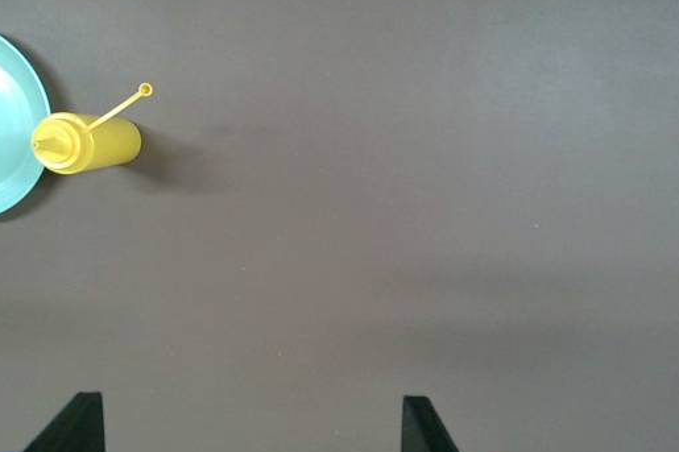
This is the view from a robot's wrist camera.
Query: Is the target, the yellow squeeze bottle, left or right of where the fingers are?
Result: left
